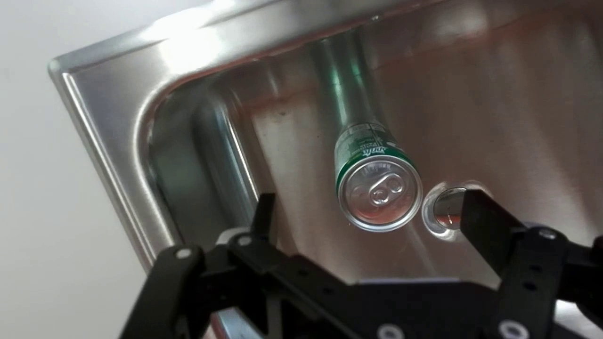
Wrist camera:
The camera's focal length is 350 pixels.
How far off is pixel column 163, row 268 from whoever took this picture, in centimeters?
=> 10.1 cm or so.
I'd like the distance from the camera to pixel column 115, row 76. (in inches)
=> Looks like 7.6 in.
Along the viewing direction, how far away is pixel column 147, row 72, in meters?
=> Roughly 0.194 m from the viewpoint.
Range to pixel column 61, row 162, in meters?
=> Looks like 0.228 m.
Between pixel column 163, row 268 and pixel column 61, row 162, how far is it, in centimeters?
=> Around 17.7 cm.
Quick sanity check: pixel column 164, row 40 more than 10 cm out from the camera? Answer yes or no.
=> Yes.
